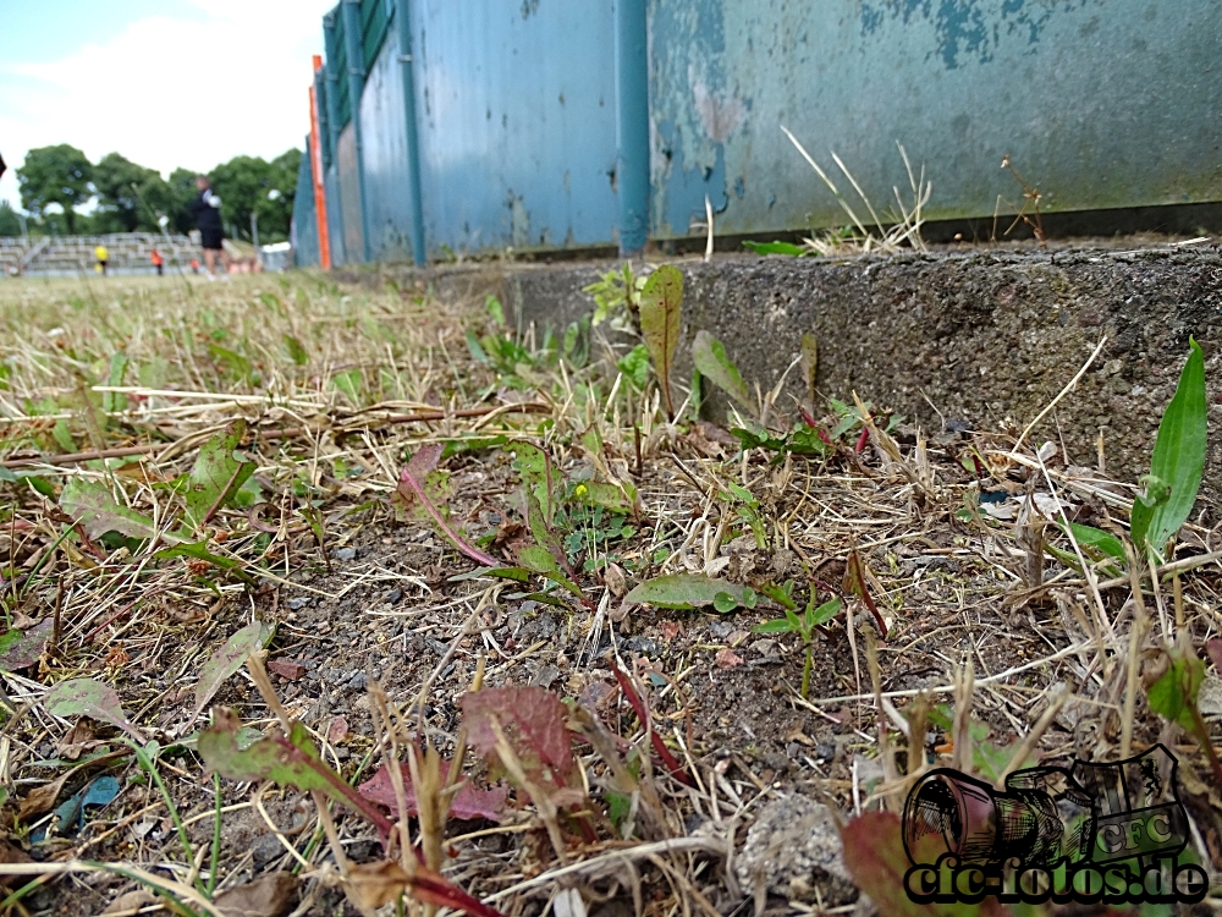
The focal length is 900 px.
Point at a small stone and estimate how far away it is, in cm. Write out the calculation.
Pixel: (796, 854)
Edge pixels: (755, 822), (852, 898)
Span in the image = sqrt((852 - 755)**2 + (898 - 822)**2) = 123 px
Physical span ~ 3.7 cm
Depth = focal length * physical span / span in the image = 900 * 3.7 / 123 = 27.1 cm
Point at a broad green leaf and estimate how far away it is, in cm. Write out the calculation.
Pixel: (1177, 457)
Edge pixels: (1155, 550), (1199, 345)
Span in the image = sqrt((1199 - 1155)**2 + (550 - 345)**2) = 210 px
Physical span ~ 8.3 cm
Depth = focal length * physical span / span in the image = 900 * 8.3 / 210 = 35.6 cm
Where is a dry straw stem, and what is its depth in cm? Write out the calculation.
Pixel: (885, 235)
Edge pixels: (781, 128), (924, 240)
Span in the image = sqrt((924 - 781)**2 + (240 - 128)**2) = 182 px
Physical span ~ 11.3 cm
Depth = focal length * physical span / span in the image = 900 * 11.3 / 182 = 55.9 cm
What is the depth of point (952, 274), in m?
0.456
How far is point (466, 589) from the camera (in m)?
0.417
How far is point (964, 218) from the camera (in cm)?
52.9
